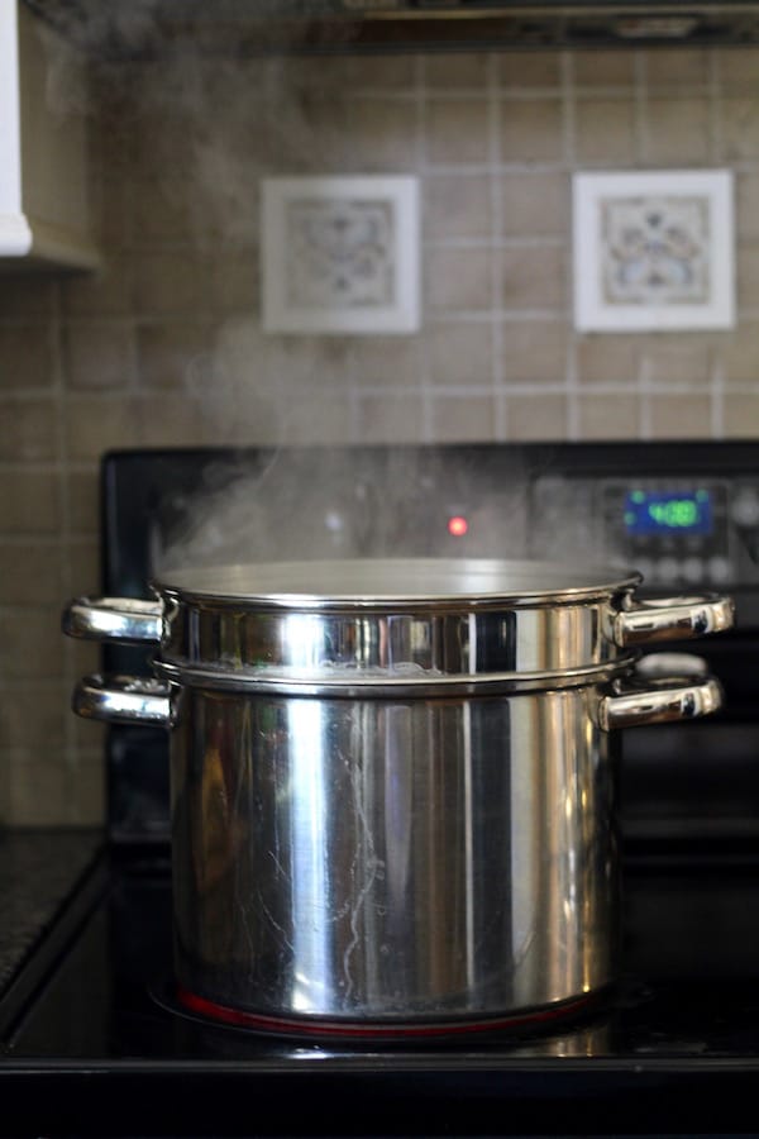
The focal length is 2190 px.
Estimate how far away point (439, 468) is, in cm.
151.0
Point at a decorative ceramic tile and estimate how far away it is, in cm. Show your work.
Pixel: (653, 251)
Edges: (574, 291), (731, 211)
Apparent size = √((731 - 574)² + (291 - 211)²) = 176 px
Real size ≈ 12.9 cm
Depth = focal length · real size / apparent size = 2190 · 12.9 / 176 = 160.5 cm
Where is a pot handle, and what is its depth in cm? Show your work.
Pixel: (662, 694)
Edges: (598, 709), (717, 680)
Apparent size = √((717 - 598)² + (709 - 680)²) = 122 px
Real size ≈ 6.5 cm
Depth = focal length · real size / apparent size = 2190 · 6.5 / 122 = 116.7 cm
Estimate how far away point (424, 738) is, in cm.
110.2
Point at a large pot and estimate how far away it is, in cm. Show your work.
Pixel: (394, 782)
Edges: (176, 802), (717, 706)
Apparent size = √((717 - 176)² + (802 - 706)²) = 549 px
Real size ≈ 28.0 cm
Depth = focal length · real size / apparent size = 2190 · 28.0 / 549 = 111.7 cm
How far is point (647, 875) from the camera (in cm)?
145.4
